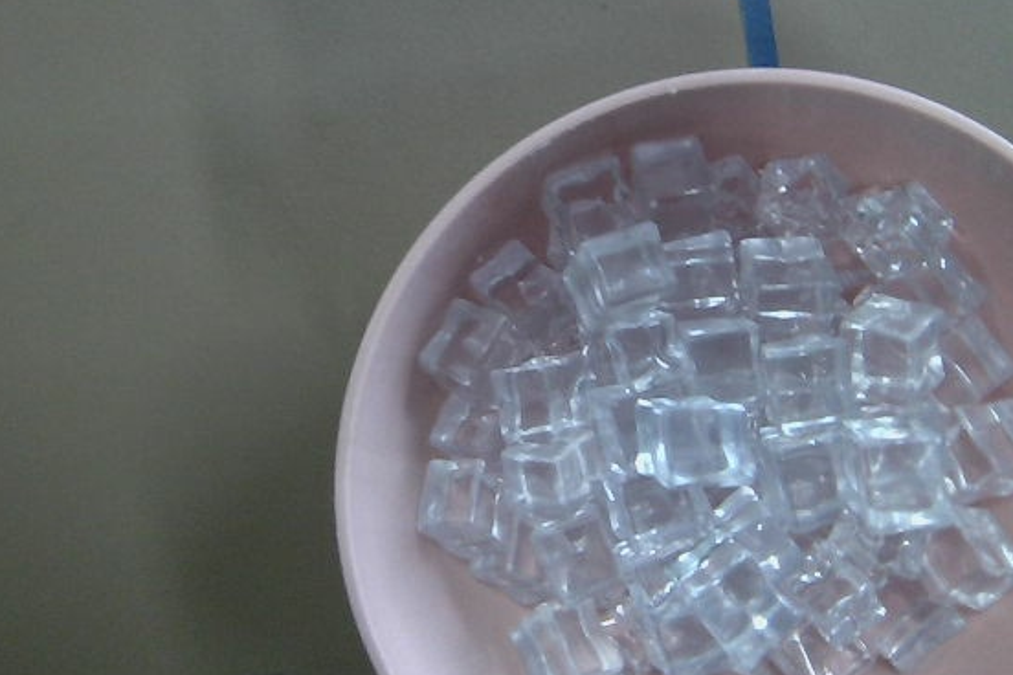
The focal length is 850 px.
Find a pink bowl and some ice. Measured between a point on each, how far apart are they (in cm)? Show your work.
Pink bowl: pixel (432, 624), depth ≈ 23.8 cm
Ice: pixel (692, 441), depth ≈ 21.9 cm
Difference across the image ≈ 8.8 cm
Depth difference = 23.8 − 21.9 = 1.9 cm
Total distance = √(difference across the image² + depth difference²) = √(8.8² + 1.9²) = 9.0 cm
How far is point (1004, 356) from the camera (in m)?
0.241
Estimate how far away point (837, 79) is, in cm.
19.7
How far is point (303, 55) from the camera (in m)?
0.304
